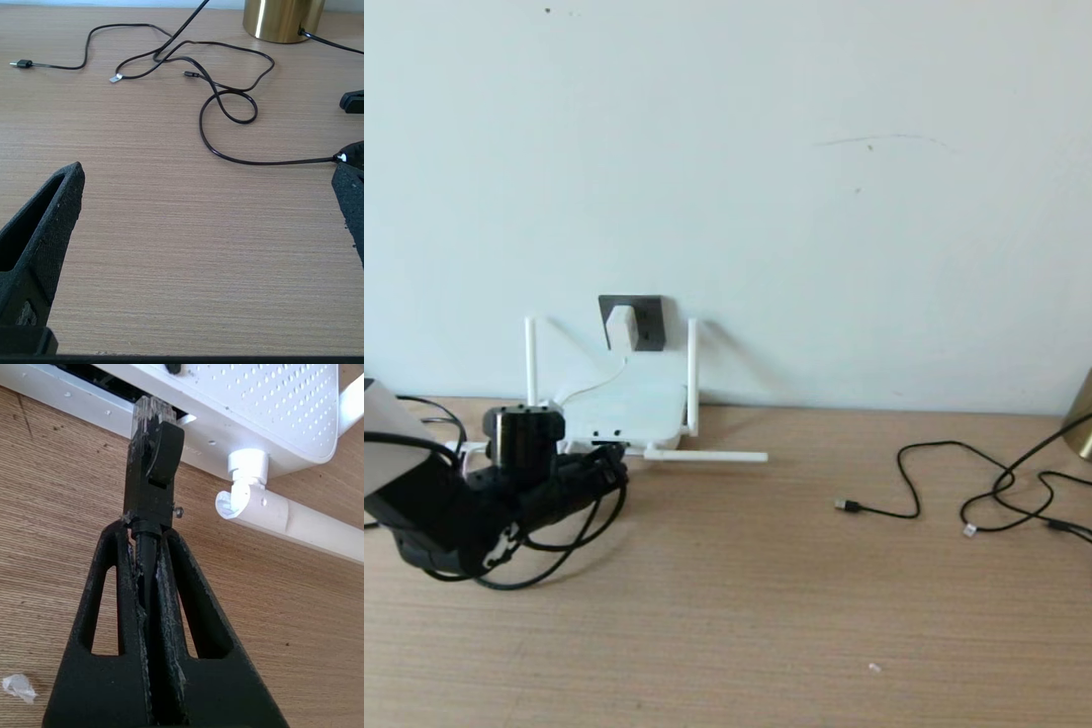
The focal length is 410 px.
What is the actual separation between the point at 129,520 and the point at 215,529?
0.072 metres

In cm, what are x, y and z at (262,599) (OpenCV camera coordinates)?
(3.4, 2.4, 18.8)

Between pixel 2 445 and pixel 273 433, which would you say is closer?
pixel 2 445

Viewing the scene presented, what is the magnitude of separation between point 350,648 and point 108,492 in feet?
0.544

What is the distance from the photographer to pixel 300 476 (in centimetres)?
22.4

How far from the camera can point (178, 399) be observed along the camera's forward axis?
12.1cm

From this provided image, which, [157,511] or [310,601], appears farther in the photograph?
[310,601]

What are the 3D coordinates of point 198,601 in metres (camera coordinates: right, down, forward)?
(0.003, 0.013, 0.096)

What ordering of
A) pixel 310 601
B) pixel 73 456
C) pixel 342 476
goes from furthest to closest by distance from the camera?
1. pixel 342 476
2. pixel 310 601
3. pixel 73 456

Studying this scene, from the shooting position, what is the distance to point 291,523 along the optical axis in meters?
0.159

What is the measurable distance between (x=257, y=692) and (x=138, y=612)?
29 mm

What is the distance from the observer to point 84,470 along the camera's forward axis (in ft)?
0.435

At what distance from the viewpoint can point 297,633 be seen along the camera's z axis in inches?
8.00

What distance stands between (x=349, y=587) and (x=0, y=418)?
202mm

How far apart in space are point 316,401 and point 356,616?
13.1 centimetres

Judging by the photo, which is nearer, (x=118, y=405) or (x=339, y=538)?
(x=118, y=405)

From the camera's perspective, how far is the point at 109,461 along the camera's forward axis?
140 millimetres

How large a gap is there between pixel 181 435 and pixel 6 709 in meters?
0.092

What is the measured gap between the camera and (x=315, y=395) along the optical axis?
0.161 m

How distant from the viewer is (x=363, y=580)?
25.2 centimetres

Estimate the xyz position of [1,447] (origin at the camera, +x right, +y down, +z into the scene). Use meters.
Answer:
(-0.054, -0.030, 0.113)

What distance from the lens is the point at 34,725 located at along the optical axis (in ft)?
0.360

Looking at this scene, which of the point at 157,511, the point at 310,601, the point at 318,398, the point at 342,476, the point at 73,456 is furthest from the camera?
the point at 342,476
